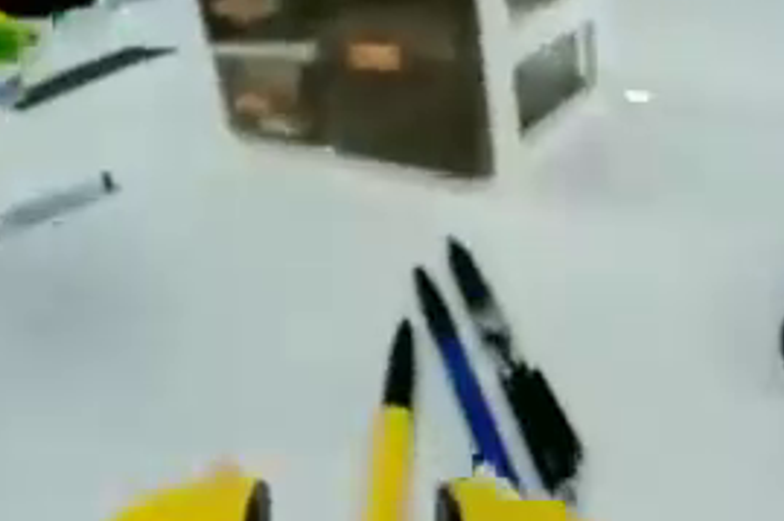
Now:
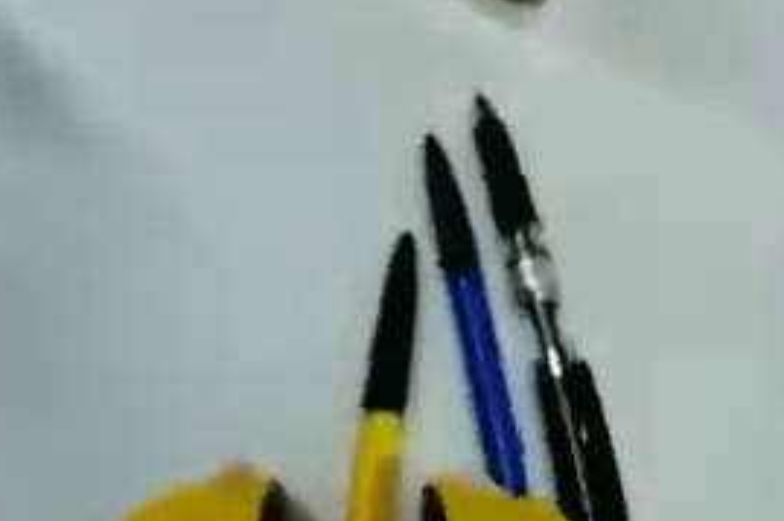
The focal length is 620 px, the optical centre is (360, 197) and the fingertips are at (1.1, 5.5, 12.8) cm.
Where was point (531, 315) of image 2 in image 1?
[493, 346]
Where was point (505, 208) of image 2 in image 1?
[470, 293]
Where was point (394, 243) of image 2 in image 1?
[397, 326]
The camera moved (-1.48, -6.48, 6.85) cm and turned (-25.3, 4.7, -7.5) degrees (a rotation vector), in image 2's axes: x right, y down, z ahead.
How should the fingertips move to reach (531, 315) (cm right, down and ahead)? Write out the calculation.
Same point in image 1: (493, 346)
Lens distortion: small
With the camera's turn undone = (493, 346) rotated by (25.3, -4.7, 7.5) degrees = (437, 81)
Shift in y = 81 − 315 = -234 px
Pixels from centre = 81 − 197 = -116 px
Depth = (focal length × move down − pixels from centre × move ahead) ÷ shift = (620 × (-6.48) − (-116) × 6.85) ÷ (-234) = (-4017.6 − (-794.6)) ÷ (-234) = -3223 ÷ (-234) = 13.8 cm
Right of the camera ≈ 4.0 cm
Down from the camera ≈ 2.8 cm
From the fingertips = (right, down, depth) − fingertips = (4.0, 2.8, 13.8) − (1.1, 5.5, 12.8) = (2.9, -2.7, 1.0) cm
Between the fingers? no
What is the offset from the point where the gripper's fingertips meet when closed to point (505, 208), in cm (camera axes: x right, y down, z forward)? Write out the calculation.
Same point in image 1: (470, 293)
Lens distortion: small
With the camera's turn undone = (470, 293) rotated by (25.3, -4.7, 7.5) degrees = (424, 25)
Shift in y = 25 − 208 = -183 px
Pixels from centre = 25 − 197 = -172 px
Depth = (focal length × move down − pixels from centre × move ahead) ÷ shift = (620 × (-6.48) − (-172) × 6.85) ÷ (-183) = (-4017.6 − (-1178.2)) ÷ (-183) = -2839.4 ÷ (-183) = 15.5 cm
Right of the camera = (x − centre x) × depth ÷ focal length = (505 − 360) × 15.5 ÷ 620 = 3.6 cm
Down from the camera = (y − centre y) × depth ÷ focal length = (208 − 197) × 15.5 ÷ 620 = 0.3 cm
From the fingertips = (right, down, depth) − fingertips = (3.6, 0.3, 15.5) − (1.1, 5.5, 12.8) = (2.5, -5.2, 2.7) cm
Between the fingers? no
